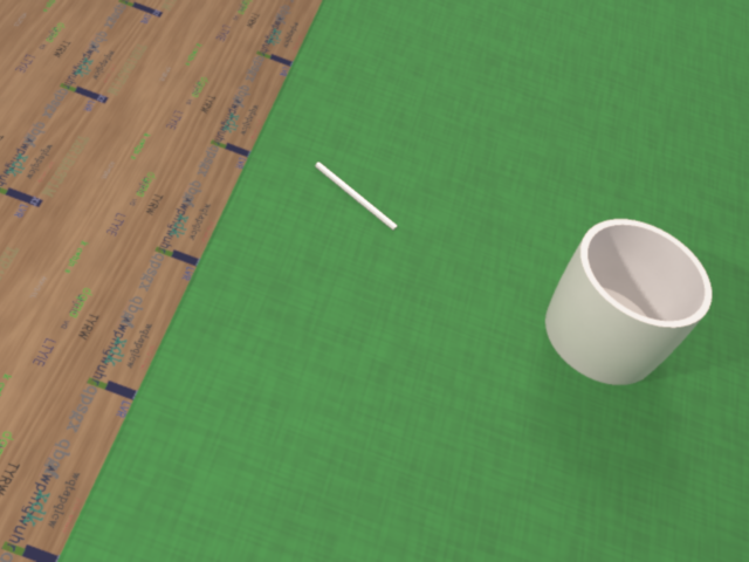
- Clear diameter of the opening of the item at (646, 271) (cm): 6
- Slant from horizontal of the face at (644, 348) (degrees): 88
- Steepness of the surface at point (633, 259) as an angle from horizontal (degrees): 87
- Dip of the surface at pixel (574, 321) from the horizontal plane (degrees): 86
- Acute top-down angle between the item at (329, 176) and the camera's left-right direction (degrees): 39
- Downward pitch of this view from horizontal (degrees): 46
